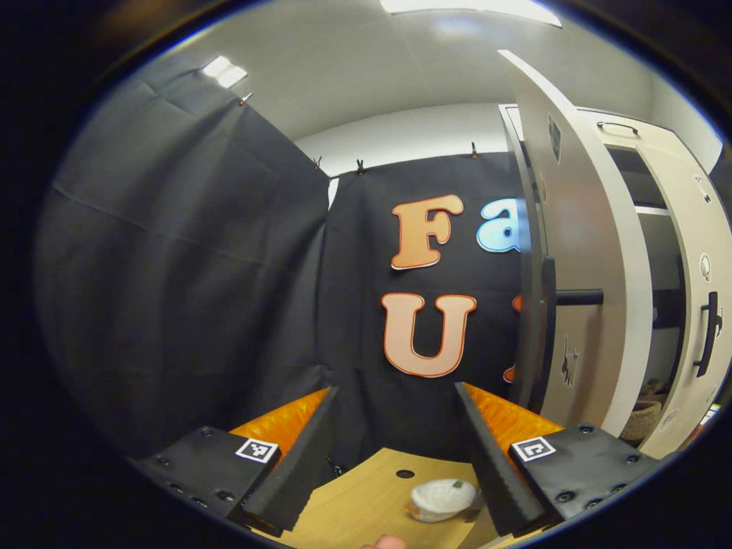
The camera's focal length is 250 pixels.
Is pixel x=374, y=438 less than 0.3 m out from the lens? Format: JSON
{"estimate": false}

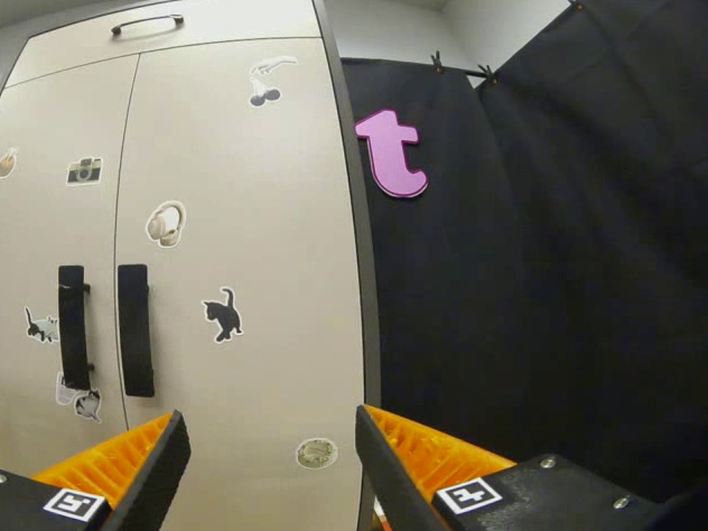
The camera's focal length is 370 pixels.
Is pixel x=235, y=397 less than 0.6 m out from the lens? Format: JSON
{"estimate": true}

